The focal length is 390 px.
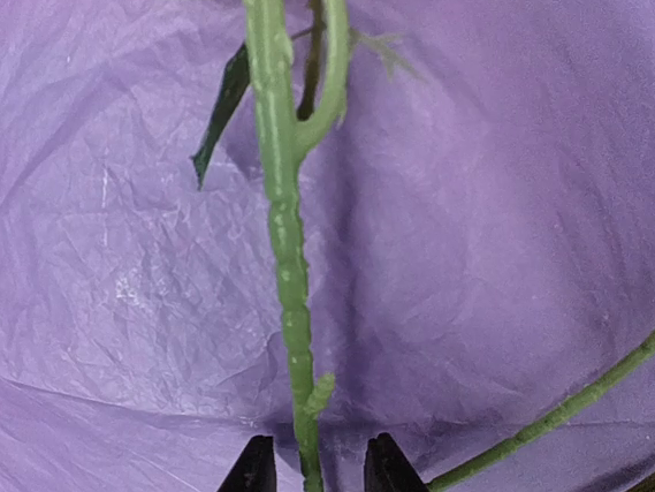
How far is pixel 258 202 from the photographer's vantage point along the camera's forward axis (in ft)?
0.271

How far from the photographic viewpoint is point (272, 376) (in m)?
0.092

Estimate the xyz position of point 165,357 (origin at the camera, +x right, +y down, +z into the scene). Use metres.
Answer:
(-0.042, 0.029, 0.093)

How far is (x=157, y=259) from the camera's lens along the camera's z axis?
3.41 inches

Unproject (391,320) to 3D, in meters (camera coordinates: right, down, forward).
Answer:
(0.015, 0.017, 0.087)

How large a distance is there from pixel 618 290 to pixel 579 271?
1.5 cm

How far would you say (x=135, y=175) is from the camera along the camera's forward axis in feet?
0.271

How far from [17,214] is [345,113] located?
3.69 inches

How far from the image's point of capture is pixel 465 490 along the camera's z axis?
98 mm

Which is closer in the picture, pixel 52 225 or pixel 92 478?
pixel 52 225

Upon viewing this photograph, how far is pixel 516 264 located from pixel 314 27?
2.68 inches

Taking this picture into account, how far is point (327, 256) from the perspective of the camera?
0.277 ft

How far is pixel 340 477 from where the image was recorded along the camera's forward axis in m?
0.070

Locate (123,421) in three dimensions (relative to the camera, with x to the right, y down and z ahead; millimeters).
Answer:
(-61, 53, 99)

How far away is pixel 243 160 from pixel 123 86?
0.036 meters

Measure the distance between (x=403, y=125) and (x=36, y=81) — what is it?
0.314ft

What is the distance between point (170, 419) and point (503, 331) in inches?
3.62

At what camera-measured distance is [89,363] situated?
9.5cm

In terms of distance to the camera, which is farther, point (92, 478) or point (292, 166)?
point (92, 478)

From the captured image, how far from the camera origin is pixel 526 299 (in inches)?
3.31
